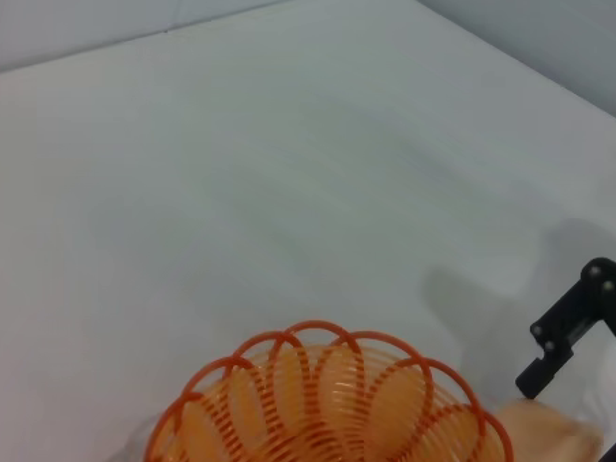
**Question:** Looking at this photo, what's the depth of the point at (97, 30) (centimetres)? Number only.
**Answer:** 58.5

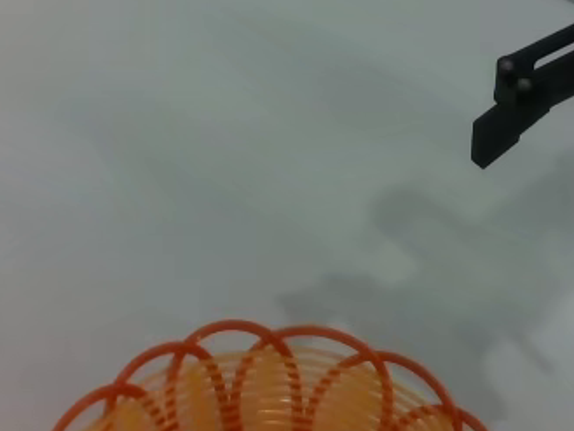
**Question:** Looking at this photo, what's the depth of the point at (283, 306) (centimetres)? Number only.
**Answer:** 46.0

